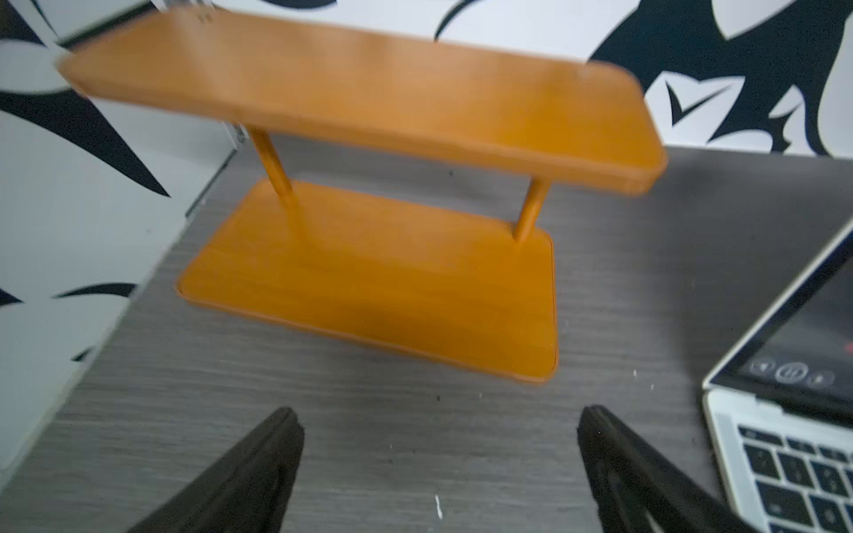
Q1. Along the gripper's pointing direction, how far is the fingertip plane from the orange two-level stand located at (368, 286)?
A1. 13.5 centimeters

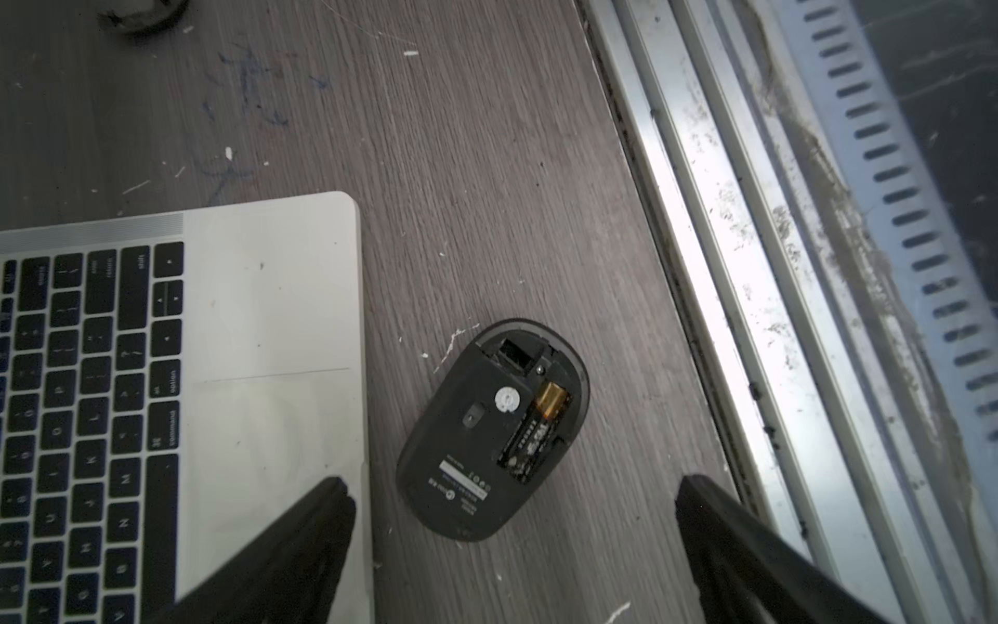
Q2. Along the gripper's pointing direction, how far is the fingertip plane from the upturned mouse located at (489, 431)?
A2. 4.5 centimeters

